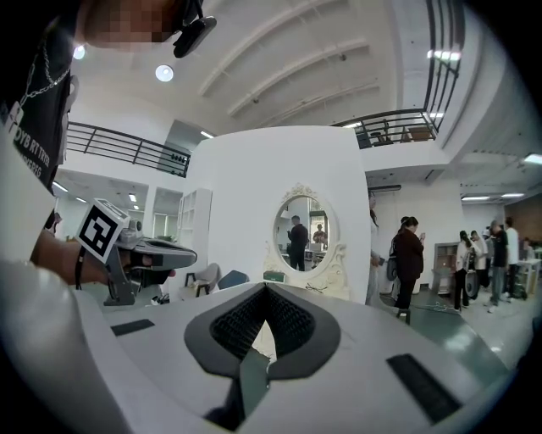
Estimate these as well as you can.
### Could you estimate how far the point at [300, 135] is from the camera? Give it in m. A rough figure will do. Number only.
1.0

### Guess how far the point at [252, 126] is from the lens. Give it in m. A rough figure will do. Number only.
5.0

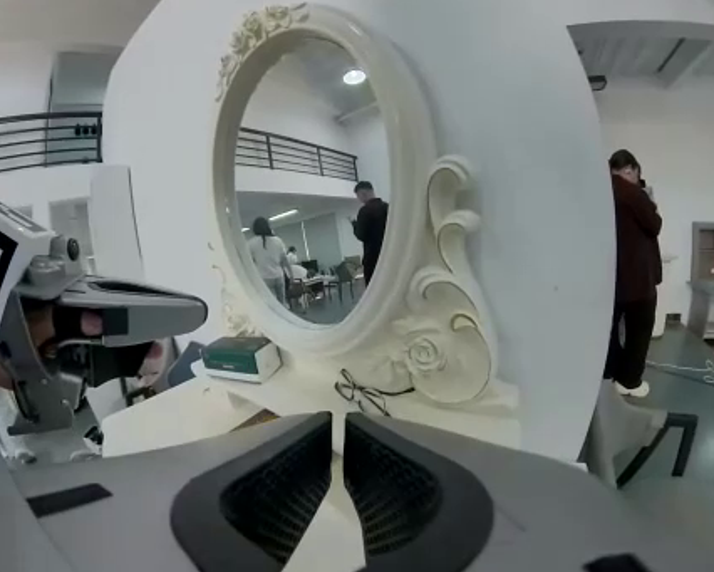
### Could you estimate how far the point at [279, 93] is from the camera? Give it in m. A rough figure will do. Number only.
0.4

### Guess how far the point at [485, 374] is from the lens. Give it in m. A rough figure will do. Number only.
0.3

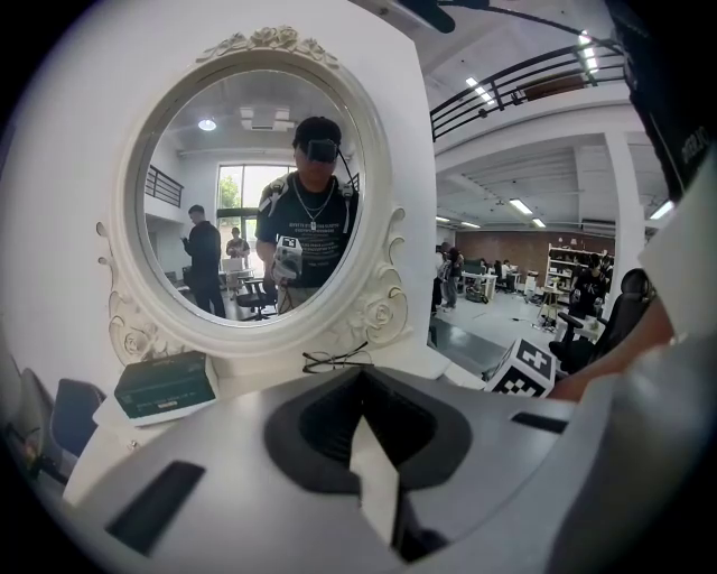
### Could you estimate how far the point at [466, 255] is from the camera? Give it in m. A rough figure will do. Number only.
4.9

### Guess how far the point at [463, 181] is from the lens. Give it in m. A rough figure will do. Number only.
2.6

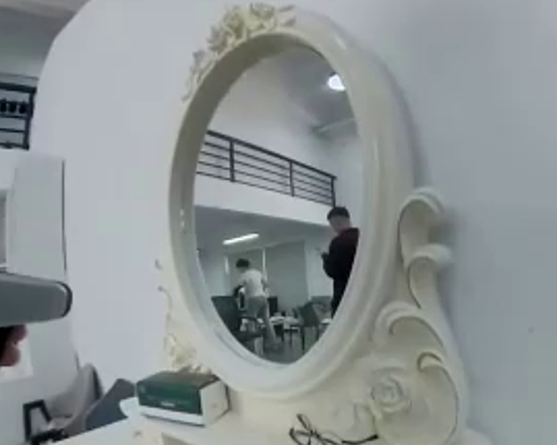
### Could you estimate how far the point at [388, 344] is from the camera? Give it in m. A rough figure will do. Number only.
0.3

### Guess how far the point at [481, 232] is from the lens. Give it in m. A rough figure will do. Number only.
0.3

